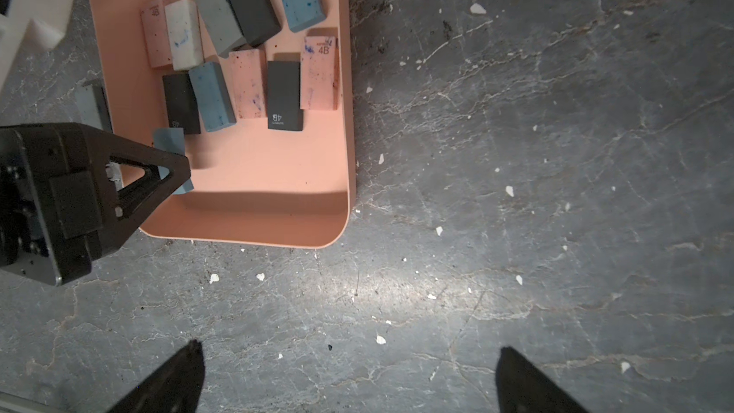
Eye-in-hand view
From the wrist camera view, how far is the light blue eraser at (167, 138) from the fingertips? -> 0.224 m.
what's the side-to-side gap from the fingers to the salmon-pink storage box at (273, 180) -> Should be 0.067 m to the left.
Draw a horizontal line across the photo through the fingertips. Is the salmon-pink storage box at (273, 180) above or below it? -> The salmon-pink storage box at (273, 180) appears above the fingertips in the photo.
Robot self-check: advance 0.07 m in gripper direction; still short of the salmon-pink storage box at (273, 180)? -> yep
